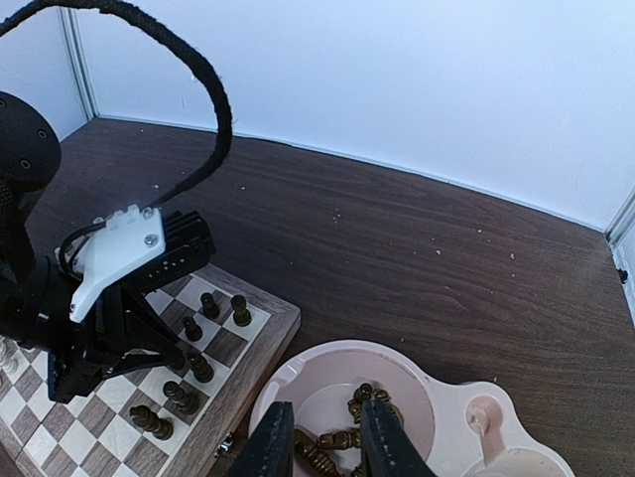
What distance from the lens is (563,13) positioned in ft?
1.010

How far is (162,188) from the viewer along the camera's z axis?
46.6 cm

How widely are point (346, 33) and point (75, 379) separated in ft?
1.674

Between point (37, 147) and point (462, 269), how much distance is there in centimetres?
41.7

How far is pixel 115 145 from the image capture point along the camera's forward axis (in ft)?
1.817

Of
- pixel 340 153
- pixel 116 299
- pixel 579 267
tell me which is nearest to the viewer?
pixel 116 299

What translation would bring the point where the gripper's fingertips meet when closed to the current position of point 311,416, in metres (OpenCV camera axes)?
(-0.011, 0.098, 0.165)

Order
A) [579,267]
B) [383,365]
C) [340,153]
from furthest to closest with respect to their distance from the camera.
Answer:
1. [340,153]
2. [579,267]
3. [383,365]

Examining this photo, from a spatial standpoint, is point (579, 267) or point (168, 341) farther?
point (579, 267)

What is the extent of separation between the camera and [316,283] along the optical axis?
0.363 metres

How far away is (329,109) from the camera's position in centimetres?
52.7

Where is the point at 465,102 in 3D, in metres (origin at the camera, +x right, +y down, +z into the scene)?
(0.216, -0.200, 0.449)

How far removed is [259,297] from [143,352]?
4.79 inches

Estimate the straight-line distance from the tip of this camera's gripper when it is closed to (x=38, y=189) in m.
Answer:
0.141

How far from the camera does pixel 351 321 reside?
1.091ft

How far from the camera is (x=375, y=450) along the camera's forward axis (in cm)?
6.8

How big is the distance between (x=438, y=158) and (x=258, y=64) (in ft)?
1.107

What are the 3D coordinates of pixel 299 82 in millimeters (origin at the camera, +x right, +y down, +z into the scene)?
(-38, -249, 511)

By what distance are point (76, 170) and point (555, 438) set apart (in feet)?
2.604

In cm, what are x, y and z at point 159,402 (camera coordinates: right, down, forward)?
(-13.5, 13.8, 23.2)

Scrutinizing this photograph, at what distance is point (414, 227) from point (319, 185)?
0.149 m

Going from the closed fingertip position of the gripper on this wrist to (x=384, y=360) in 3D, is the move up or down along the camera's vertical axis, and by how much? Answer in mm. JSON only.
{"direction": "down", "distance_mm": 45}

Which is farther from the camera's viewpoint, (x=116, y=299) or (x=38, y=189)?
(x=116, y=299)

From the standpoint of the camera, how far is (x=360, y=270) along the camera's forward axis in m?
0.379

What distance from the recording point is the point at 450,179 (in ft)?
1.738

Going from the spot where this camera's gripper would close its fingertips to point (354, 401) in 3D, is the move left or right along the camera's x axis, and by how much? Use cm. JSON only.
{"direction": "right", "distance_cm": 2.6}

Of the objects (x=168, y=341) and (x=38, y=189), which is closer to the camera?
(x=38, y=189)
